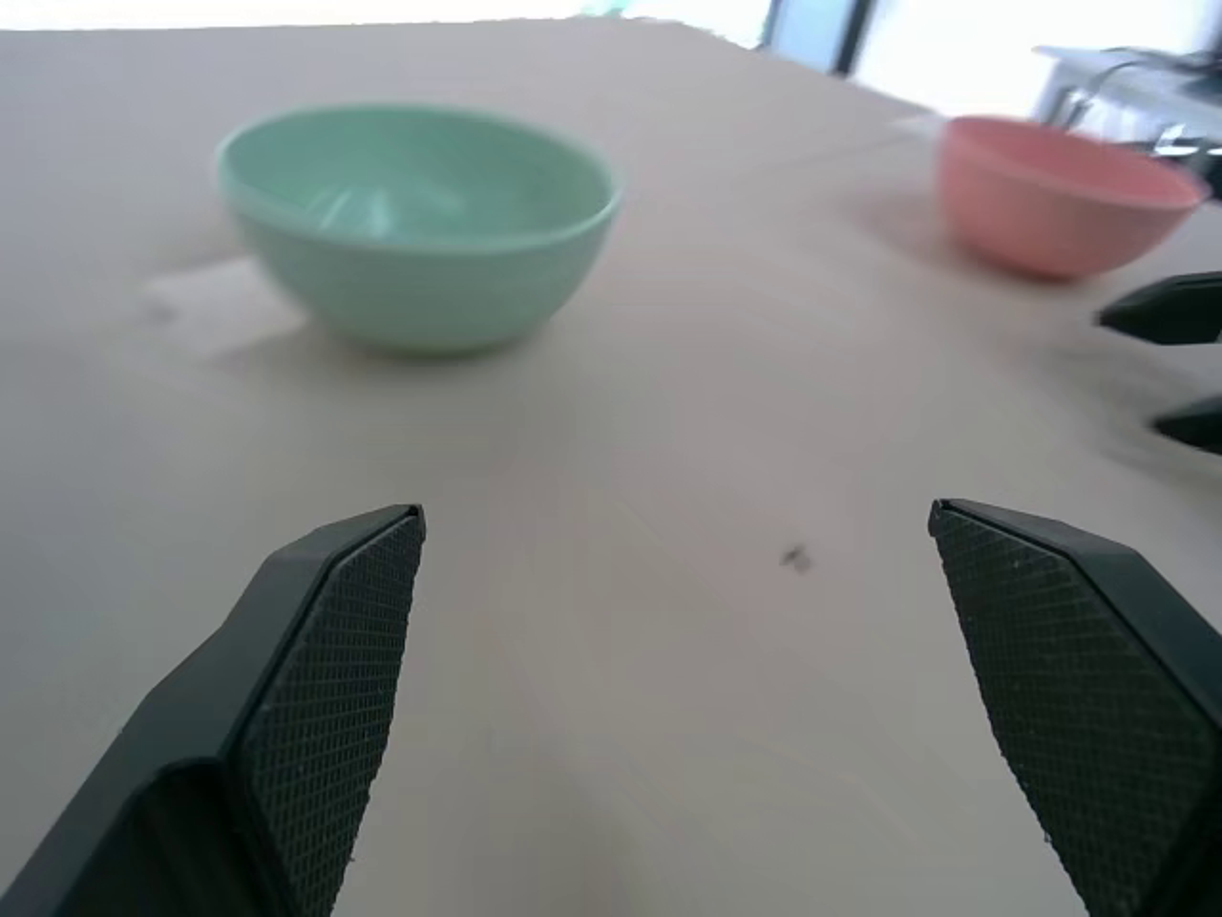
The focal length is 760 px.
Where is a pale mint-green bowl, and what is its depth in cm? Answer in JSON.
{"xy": [472, 218], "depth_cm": 32.8}
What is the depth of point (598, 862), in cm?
13.8
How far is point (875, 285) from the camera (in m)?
0.381
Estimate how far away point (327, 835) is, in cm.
6.9
